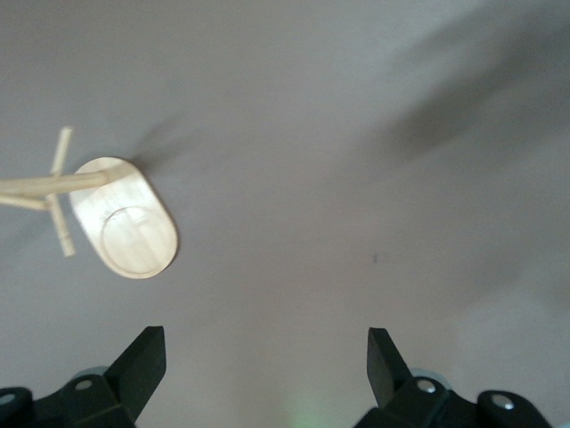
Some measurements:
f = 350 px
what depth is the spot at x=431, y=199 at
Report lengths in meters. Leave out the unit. 0.614
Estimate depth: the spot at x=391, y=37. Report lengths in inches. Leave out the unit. 22.3
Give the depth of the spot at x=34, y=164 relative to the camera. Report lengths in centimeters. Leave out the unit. 57.1
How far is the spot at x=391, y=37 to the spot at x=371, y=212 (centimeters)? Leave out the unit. 29.2
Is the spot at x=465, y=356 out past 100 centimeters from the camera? no
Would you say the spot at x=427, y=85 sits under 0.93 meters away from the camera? yes
